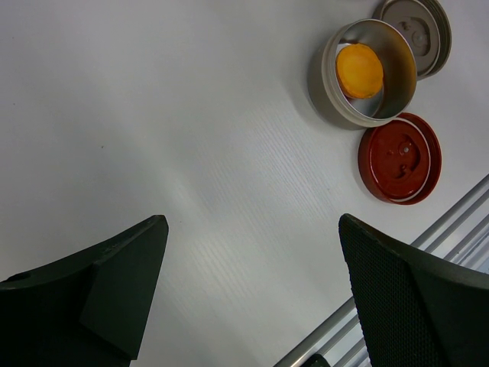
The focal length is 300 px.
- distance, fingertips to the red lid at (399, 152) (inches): 12.2
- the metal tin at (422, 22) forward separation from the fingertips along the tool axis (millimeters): 342
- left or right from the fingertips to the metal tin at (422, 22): right
